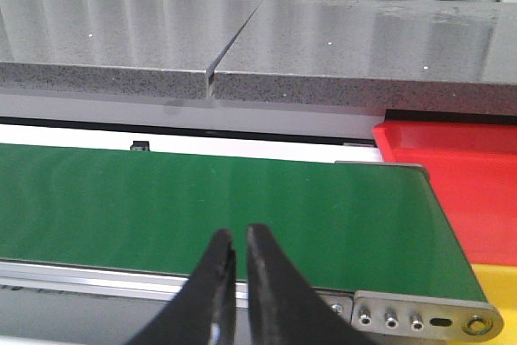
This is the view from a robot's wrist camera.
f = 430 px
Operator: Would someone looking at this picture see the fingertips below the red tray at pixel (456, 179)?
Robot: yes
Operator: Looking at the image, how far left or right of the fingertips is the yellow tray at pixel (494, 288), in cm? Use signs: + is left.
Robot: -18.8
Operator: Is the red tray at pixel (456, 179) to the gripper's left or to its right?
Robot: right
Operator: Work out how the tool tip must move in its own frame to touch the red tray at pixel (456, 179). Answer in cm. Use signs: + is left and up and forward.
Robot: [-24.1, -13.6, 34.1]
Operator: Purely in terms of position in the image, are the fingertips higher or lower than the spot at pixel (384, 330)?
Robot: higher
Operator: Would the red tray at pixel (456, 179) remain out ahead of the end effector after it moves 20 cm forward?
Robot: yes
